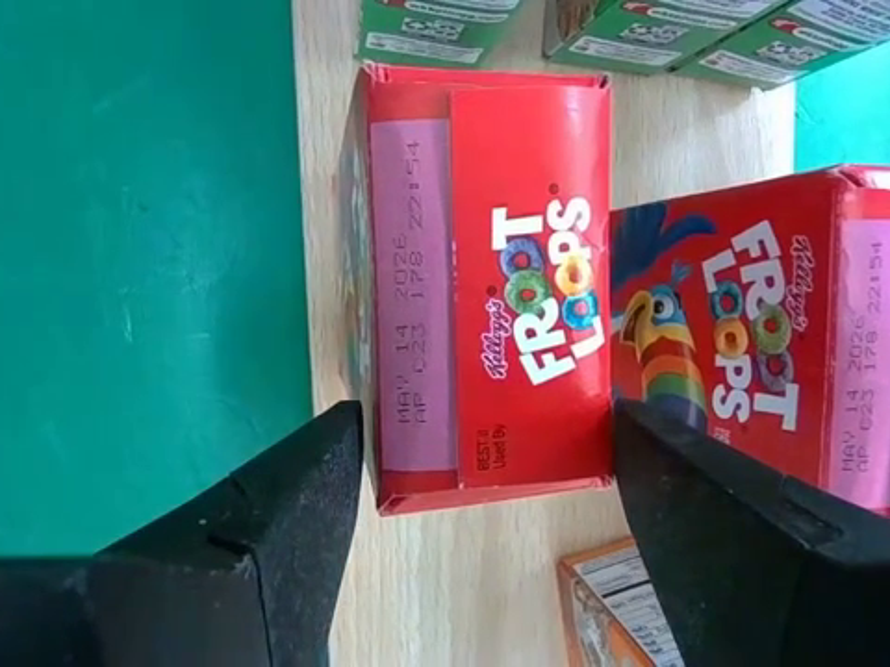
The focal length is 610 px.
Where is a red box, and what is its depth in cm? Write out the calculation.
Position in the image: (483, 141)
Edge pixels: (477, 72), (480, 500)
Size in pixels = √((480 − 477)² + (500 − 72)²) = 428 px
True size ≈ 6.8 cm
Depth = focal length × true size / size in pixels = 610 × 6.8 / 428 = 9.7 cm
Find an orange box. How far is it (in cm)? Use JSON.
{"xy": [616, 623], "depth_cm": 19.5}
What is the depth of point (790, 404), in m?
0.124
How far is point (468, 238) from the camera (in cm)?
9.6
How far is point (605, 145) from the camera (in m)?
0.098
